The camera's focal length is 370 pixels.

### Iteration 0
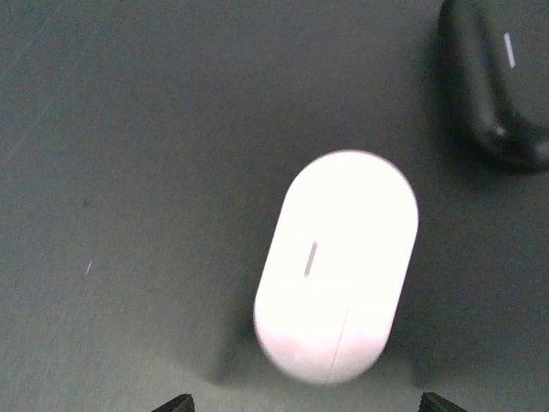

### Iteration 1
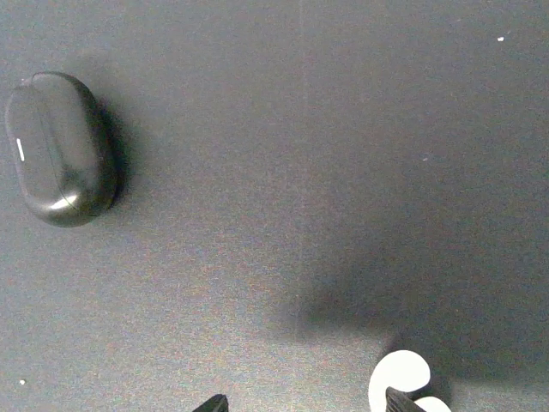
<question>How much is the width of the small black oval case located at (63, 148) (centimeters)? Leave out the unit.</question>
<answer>3.6</answer>
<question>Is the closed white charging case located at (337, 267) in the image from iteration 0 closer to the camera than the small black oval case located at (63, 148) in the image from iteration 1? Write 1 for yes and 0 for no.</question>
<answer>1</answer>
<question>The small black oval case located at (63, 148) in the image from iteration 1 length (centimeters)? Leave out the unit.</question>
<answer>6.5</answer>
